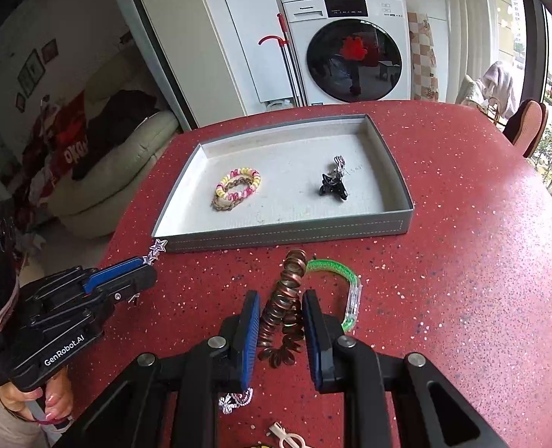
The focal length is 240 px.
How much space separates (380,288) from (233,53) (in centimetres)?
115.1

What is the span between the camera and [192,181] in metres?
0.36

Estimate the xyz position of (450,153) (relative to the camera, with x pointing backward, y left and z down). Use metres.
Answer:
(-0.275, -0.266, -0.113)

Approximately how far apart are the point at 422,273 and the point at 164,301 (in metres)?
0.28

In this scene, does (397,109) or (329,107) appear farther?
(329,107)

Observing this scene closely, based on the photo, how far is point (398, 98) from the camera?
3.450ft

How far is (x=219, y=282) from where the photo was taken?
0.24 metres

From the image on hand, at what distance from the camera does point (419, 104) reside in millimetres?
386

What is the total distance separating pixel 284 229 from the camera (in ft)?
0.74

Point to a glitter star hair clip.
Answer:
(155, 251)

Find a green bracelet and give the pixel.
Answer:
(341,284)

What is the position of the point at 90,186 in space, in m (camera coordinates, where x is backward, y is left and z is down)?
(-0.899, 0.931, -0.209)

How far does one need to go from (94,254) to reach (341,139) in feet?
5.22

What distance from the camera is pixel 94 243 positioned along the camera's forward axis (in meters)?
1.26

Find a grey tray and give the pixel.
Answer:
[286, 234]

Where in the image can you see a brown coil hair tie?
(284, 306)

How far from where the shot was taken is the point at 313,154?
334 millimetres

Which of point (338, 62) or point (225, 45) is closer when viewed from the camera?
point (225, 45)

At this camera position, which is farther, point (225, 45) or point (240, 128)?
point (225, 45)

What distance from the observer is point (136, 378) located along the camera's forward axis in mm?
51

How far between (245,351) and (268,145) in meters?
0.36

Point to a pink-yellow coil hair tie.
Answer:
(238, 184)
